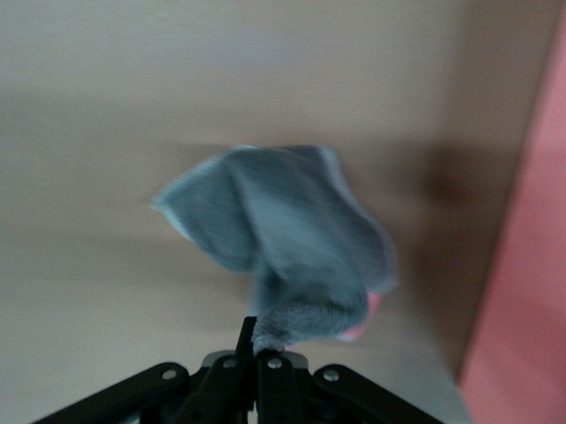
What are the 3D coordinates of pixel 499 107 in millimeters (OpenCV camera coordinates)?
(127, -63, 201)

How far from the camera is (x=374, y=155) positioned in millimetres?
211

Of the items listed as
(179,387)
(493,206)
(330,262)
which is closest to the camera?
(179,387)

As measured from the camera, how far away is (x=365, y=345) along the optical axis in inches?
10.44

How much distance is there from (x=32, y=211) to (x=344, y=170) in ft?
0.67

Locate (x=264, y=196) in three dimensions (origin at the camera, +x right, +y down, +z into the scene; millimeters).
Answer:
(-11, -9, 189)

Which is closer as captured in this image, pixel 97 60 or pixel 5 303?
pixel 97 60

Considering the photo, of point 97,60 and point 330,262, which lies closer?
point 330,262

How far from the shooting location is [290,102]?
0.20 m

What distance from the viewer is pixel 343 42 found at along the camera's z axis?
18.8 cm

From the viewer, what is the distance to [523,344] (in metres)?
0.20

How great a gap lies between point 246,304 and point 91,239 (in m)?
0.12

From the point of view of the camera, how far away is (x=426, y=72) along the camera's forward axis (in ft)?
0.64

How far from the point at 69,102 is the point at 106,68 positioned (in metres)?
0.03

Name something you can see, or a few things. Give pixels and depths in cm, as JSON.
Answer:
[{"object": "cloth", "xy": [283, 230], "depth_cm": 18.3}, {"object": "bin wall", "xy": [522, 291], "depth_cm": 20.5}]

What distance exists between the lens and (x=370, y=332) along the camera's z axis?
0.26m

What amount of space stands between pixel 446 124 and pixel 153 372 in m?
0.20

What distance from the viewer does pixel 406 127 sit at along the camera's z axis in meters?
0.20
